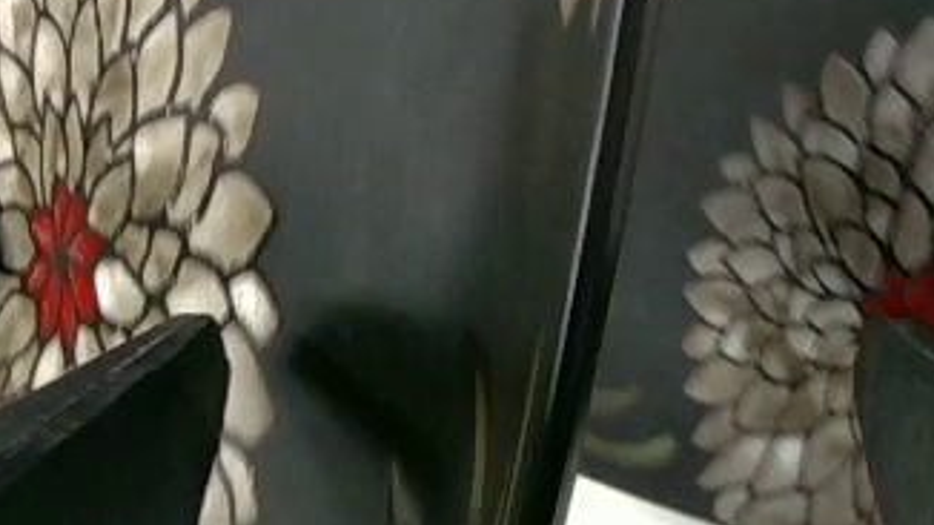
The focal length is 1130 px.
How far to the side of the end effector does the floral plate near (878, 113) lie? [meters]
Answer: 0.081 m to the right, roughly.
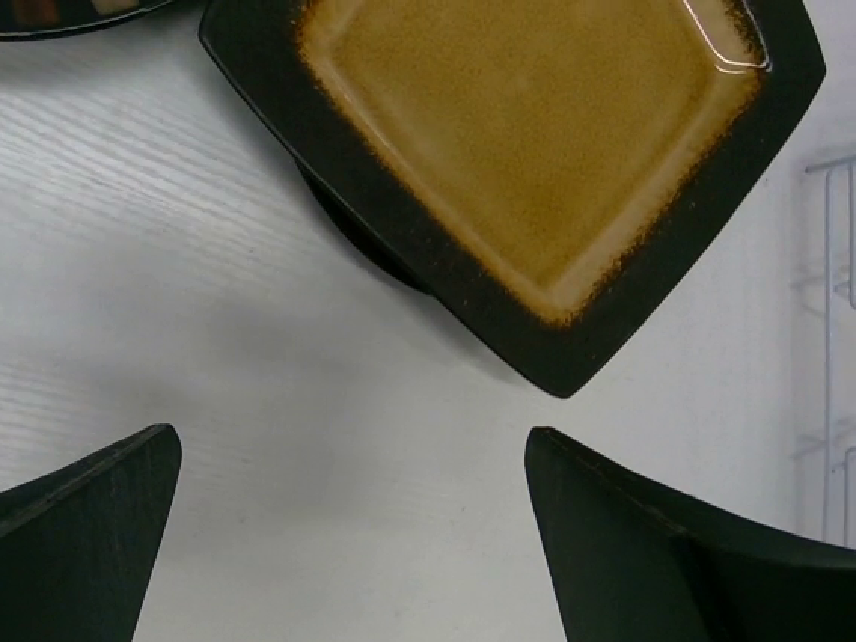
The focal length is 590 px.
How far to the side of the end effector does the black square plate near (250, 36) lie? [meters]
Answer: 0.033 m to the left, roughly.
